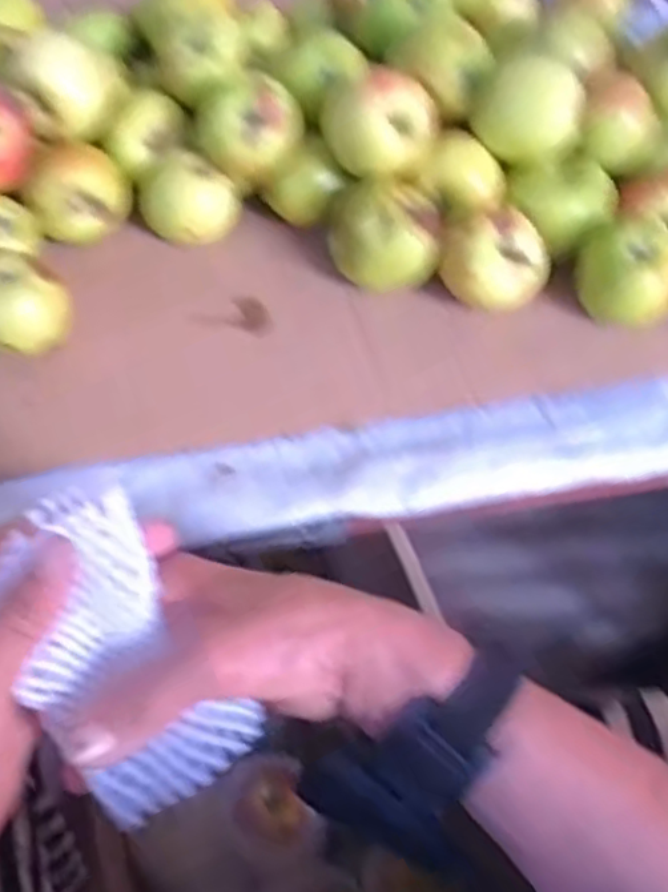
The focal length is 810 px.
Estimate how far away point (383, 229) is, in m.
0.494
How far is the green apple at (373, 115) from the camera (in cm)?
51.7
